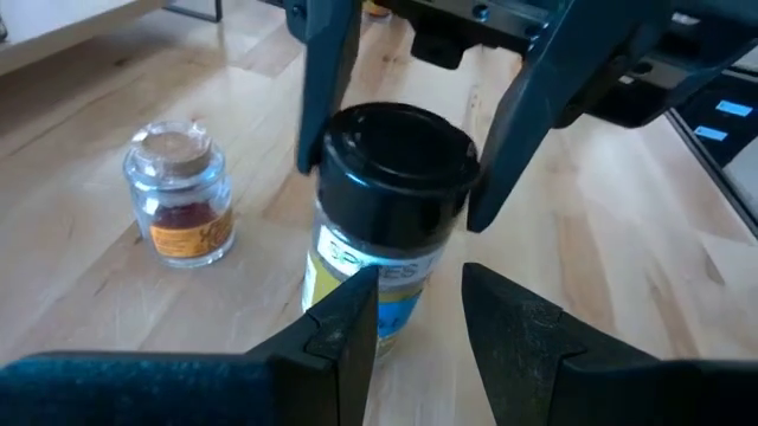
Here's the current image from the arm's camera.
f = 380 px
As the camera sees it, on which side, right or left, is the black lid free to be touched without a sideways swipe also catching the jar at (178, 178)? right
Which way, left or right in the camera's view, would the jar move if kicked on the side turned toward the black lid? left
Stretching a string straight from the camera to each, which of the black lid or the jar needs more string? the jar
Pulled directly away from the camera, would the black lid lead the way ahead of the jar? no
